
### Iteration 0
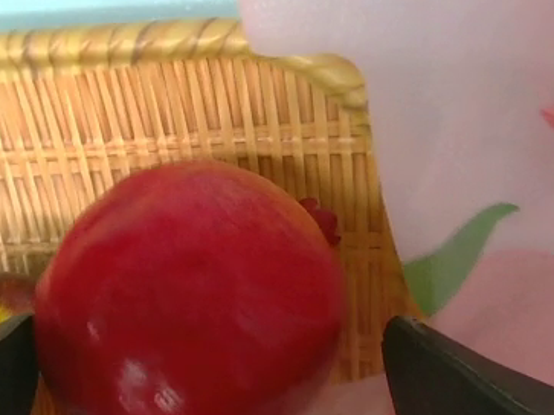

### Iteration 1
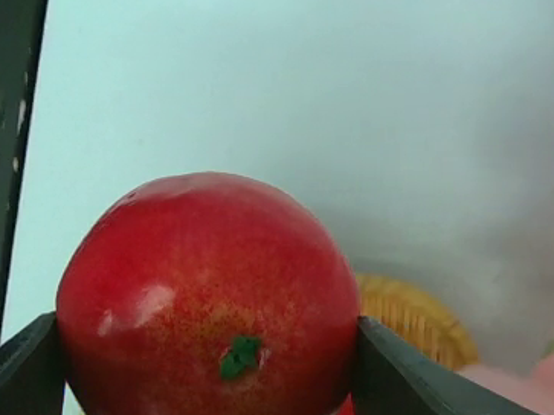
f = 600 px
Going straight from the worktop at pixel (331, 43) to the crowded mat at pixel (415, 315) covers 0.140 m.
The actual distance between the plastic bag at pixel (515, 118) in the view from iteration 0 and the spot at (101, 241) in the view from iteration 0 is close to 0.114 m.
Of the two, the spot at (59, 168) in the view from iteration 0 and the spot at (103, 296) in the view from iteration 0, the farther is the spot at (59, 168) in the view from iteration 0.
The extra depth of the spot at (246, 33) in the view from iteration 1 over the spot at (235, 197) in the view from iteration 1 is 0.177 m.
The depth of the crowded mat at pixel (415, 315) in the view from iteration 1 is 0.294 m.
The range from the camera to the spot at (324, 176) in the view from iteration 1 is 0.307 m.
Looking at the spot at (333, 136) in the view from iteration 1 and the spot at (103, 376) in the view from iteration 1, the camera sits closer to the spot at (103, 376) in the view from iteration 1.
